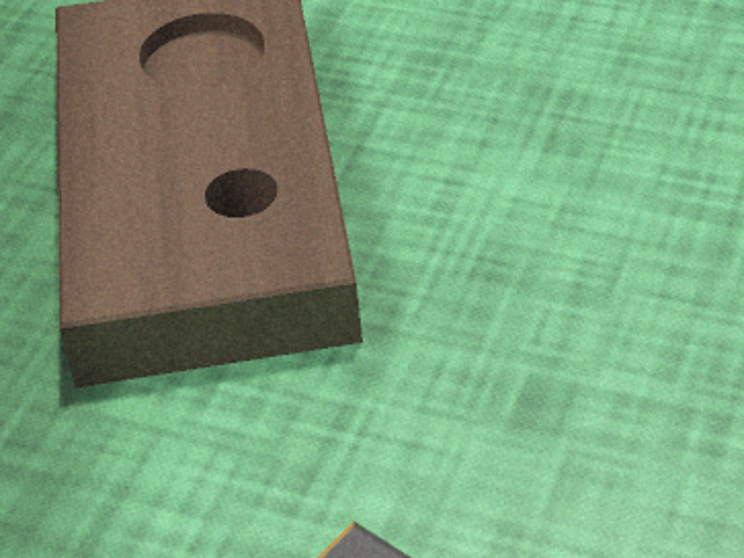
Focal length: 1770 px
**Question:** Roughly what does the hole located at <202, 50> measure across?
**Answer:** 1.8 centimetres

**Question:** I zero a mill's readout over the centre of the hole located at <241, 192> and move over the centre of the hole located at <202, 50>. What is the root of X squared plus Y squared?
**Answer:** 3.3 centimetres

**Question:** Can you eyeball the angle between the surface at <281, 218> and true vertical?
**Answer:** 90 deg

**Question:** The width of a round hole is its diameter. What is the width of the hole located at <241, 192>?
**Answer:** 1.0 centimetres

